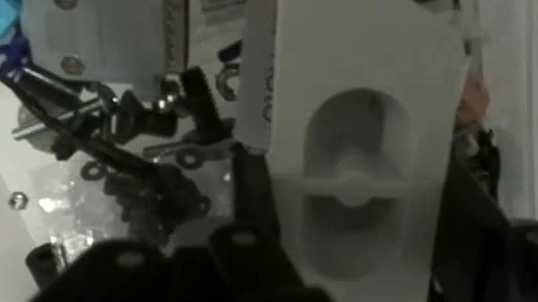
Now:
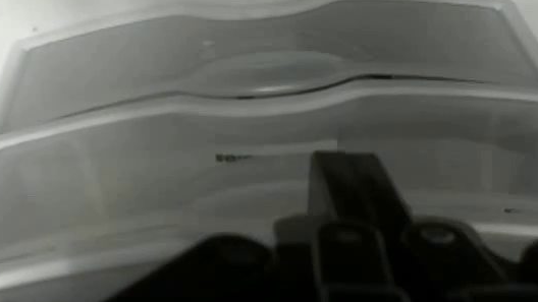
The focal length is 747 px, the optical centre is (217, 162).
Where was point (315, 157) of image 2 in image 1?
moved
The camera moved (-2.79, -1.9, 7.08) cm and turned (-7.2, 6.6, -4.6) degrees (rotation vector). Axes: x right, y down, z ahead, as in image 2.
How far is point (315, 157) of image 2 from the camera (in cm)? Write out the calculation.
Match in image 1: it moved, so can't triangulate
Depth by eye ≈ 16.4 cm
